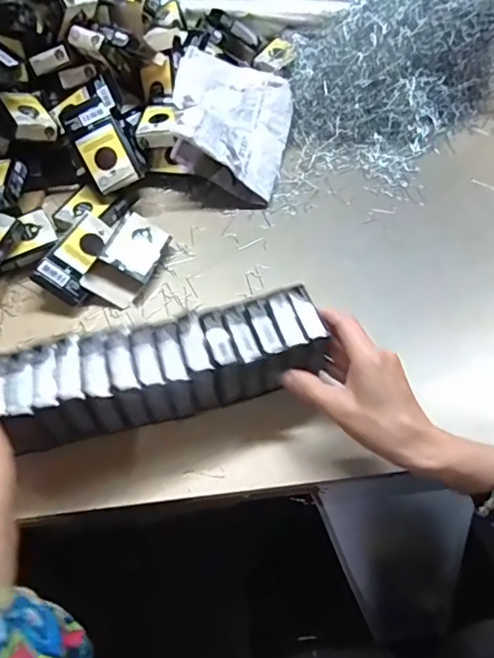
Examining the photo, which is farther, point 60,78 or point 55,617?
point 60,78

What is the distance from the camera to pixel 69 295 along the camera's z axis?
516mm

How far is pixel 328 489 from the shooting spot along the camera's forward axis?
432 mm

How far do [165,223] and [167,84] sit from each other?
19.6 cm

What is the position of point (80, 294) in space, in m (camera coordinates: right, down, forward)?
(-0.171, -0.035, 0.519)

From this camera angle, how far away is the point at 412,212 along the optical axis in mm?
594

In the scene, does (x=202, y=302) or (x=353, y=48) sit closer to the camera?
(x=202, y=302)

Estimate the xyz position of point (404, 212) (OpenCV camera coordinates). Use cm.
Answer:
(18.5, -13.7, 59.5)

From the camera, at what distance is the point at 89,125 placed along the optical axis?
0.569 meters

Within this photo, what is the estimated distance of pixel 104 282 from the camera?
1.731 ft

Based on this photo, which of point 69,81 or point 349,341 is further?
point 69,81

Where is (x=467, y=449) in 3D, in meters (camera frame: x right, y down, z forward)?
(0.156, 0.085, 0.358)

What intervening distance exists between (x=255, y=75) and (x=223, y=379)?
45.0 cm

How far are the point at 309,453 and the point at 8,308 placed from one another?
34.1 centimetres

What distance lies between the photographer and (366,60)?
627mm

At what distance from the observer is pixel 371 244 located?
1.925ft

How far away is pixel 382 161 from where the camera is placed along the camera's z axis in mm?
647

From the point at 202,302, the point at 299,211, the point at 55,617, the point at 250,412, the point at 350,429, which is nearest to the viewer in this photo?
the point at 55,617

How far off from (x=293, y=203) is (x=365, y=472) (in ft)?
1.101

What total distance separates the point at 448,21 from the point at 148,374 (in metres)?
0.569

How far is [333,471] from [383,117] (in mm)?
460

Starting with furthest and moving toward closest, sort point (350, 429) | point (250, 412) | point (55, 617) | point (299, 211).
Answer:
point (299, 211) → point (250, 412) → point (350, 429) → point (55, 617)

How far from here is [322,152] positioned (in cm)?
66.2
